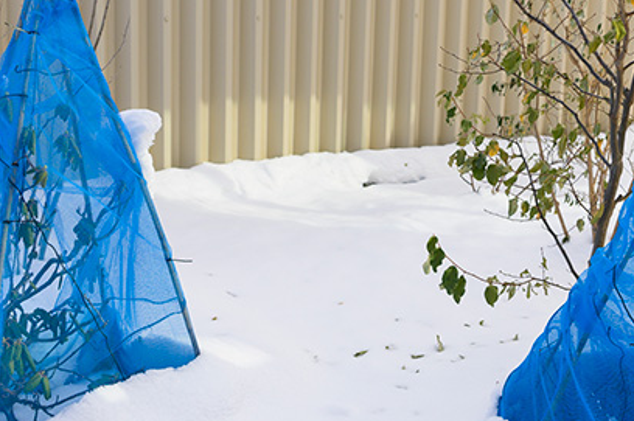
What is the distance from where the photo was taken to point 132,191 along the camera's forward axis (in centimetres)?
267

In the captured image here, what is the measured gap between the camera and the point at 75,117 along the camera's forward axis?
2572 millimetres

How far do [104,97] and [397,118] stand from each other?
323 centimetres

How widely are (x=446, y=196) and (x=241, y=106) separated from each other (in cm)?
119

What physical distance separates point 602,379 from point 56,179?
4.71 feet

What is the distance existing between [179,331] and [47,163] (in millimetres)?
636

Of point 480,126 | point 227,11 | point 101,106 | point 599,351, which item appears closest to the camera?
point 599,351

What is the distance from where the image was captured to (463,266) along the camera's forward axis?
3.95m

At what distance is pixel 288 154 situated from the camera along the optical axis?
17.7 feet

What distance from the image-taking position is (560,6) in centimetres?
583

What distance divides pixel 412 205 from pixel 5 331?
2.65 m

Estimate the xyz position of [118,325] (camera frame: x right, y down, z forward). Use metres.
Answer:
(-0.54, 0.31, 2.69)

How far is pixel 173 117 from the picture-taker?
4981mm

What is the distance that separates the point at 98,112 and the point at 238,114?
8.35ft

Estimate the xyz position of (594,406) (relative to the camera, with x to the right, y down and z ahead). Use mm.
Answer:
(638, 449, 2249)

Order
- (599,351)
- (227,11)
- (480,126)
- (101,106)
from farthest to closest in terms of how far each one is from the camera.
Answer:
(480,126), (227,11), (101,106), (599,351)

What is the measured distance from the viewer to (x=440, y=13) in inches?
224

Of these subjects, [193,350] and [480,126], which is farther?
[480,126]

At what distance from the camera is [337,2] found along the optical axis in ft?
17.5

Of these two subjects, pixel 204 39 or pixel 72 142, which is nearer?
pixel 72 142

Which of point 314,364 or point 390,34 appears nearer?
point 314,364

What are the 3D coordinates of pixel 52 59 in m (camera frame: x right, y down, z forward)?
(-0.70, -0.40, 2.54)

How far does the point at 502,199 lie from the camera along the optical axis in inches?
196
